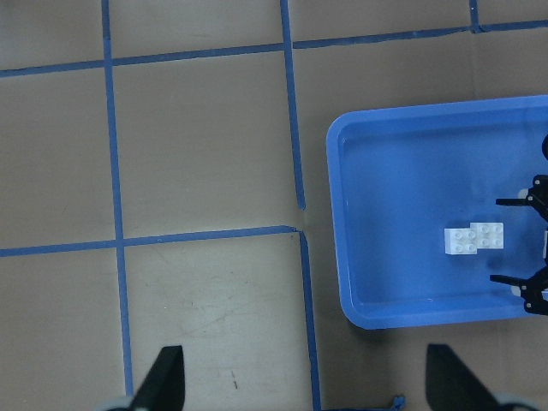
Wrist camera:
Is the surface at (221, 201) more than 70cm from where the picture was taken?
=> No.
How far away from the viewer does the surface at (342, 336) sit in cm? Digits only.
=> 51.1
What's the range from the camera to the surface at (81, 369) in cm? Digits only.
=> 52.1
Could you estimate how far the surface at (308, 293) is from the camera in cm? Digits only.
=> 51.5
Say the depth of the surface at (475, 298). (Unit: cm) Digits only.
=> 49.9
